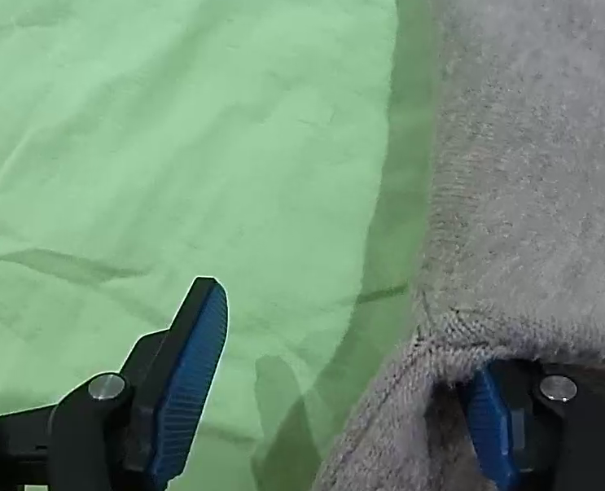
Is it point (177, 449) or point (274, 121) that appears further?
point (274, 121)

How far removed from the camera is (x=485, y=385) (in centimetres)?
8.5

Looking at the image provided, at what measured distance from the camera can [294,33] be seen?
0.16 metres

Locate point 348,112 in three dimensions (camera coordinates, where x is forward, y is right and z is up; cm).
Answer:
(15.0, 1.4, 4.1)

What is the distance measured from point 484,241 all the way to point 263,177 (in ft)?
0.23

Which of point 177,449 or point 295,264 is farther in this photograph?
point 295,264

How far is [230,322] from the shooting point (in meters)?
0.13

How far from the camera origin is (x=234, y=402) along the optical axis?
0.12 meters

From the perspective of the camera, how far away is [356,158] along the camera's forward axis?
14.5cm

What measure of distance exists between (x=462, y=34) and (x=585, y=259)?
69 mm

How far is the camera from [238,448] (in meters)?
0.12

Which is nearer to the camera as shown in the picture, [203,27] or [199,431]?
[199,431]

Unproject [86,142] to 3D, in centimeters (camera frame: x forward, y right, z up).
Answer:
(15.4, -7.2, 3.2)

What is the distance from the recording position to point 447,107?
0.384ft

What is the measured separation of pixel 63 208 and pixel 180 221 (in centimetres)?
4.1

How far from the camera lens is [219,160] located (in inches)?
5.83

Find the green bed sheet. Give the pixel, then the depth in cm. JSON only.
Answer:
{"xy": [97, 101], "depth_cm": 16.0}

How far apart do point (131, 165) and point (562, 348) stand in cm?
12.9
